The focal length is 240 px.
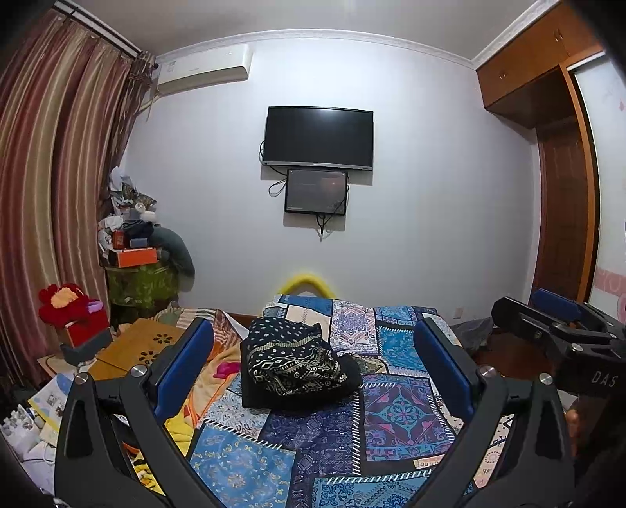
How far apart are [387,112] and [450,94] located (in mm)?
648

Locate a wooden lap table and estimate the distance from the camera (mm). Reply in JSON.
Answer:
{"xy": [137, 347], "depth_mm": 631}

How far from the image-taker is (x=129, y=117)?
53.05 inches

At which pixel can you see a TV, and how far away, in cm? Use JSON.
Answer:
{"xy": [318, 139], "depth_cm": 146.4}

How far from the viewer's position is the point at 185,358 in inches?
3.28

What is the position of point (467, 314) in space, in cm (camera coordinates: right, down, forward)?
(131.8, 53.8, 170.9)

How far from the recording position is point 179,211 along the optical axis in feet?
5.303

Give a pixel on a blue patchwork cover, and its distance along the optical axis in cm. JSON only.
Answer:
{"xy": [395, 410], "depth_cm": 43.4}

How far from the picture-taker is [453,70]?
4.508 ft

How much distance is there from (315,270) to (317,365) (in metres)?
1.206

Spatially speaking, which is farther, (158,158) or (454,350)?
(158,158)

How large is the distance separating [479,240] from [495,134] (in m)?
0.966

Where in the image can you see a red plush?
[63, 301]

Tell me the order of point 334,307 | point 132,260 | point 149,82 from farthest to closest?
1. point 149,82
2. point 132,260
3. point 334,307

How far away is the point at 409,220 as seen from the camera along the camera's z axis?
1.597m

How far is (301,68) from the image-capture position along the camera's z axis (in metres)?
1.432

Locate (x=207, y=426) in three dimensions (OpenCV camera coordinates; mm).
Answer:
(-205, 336, 337)

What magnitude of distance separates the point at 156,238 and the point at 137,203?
0.347 m

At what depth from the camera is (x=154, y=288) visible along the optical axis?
134.1cm

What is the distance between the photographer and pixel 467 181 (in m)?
1.532
